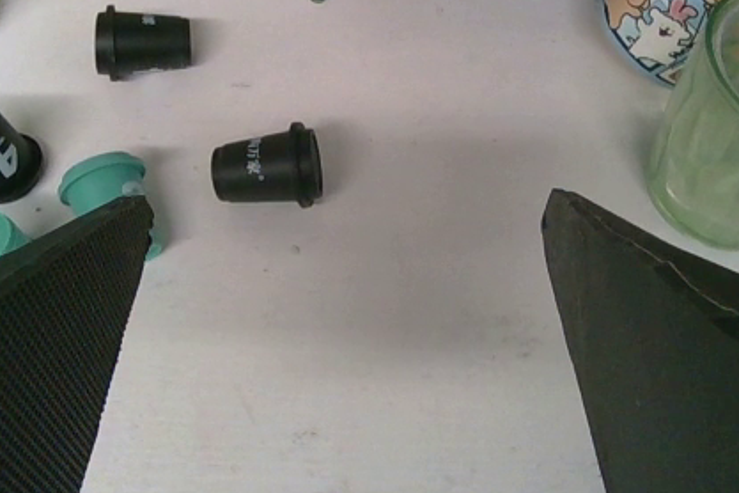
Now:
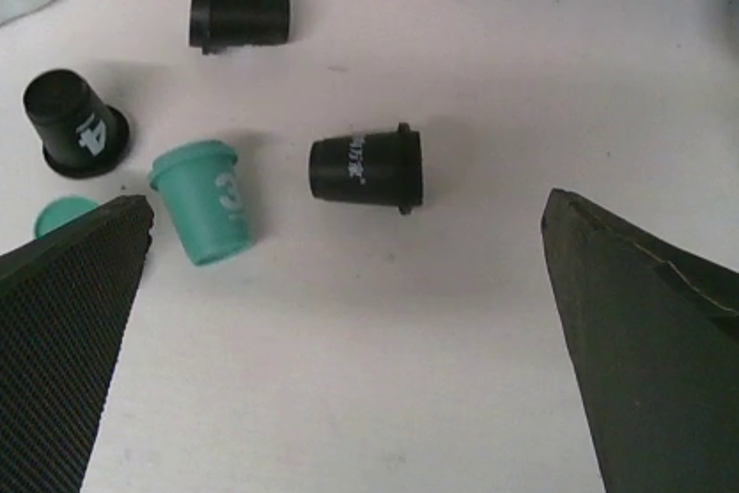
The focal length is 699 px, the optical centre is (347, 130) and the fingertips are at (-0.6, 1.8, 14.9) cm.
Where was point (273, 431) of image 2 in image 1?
[189, 420]
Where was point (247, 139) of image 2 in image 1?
[156, 154]
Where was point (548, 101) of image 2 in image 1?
[436, 98]
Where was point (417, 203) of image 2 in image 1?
[317, 197]
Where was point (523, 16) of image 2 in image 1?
[411, 26]
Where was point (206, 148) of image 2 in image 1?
[111, 158]
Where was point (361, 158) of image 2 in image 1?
[258, 156]
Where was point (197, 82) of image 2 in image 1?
[106, 107]
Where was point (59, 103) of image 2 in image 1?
out of view
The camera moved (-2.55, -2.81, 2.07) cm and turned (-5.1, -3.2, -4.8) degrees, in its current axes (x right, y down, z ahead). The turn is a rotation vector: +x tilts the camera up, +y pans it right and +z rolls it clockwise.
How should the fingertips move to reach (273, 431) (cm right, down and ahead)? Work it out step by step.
Same point in image 1: (189, 420)
Lens distortion: small
Without the rotation = (189, 420) rotated by (5.1, 3.2, 4.8) degrees = (214, 335)
Disparity in y = 335 - 431 = -96 px
Pixels from centre = 335 - 130 = 205 px
Depth = (focal length · move down - pixels from centre · move ahead) / disparity = (699 · (-2.81) - 205 · 2.07) / (-96) = (-1964.19 - 424.35) / (-96) = -2388.54 / (-96) = 24.9 cm
Right of the camera = (x - centre x) · depth / focal length = (273 - 347) · 24.9 / 699 = -2.6 cm
Down from the camera = (y - centre y) · depth / focal length = (431 - 130) · 24.9 / 699 = 10.7 cm
Offset = (right, down, depth) - fingertips = (-2.6, 10.7, 24.9) - (-0.6, 1.8, 14.9) = (-2.0, 8.9, 10.0) cm
Between the fingers? no
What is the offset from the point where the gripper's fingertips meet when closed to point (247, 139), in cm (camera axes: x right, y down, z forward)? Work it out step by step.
Same point in image 1: (156, 154)
Lens distortion: small
Without the rotation = (156, 154) rotated by (5.1, 3.2, 4.8) degrees = (198, 78)
Disparity in y = 78 - 139 = -61 px
Pixels from centre = 78 - 130 = -52 px
Depth = (focal length · move down - pixels from centre · move ahead) / disparity = (699 · (-2.81) - (-52) · 2.07) / (-61) = (-1964.19 - (-107.64)) / (-61) = -1856.55 / (-61) = 30.4 cm
Right of the camera = (x - centre x) · depth / focal length = (247 - 347) · 30.4 / 699 = -4.3 cm
Down from the camera = (y - centre y) · depth / focal length = (139 - 130) · 30.4 / 699 = 0.4 cm
Offset = (right, down, depth) - fingertips = (-4.3, 0.4, 30.4) - (-0.6, 1.8, 14.9) = (-3.7, -1.4, 15.5) cm
Between the fingers? no
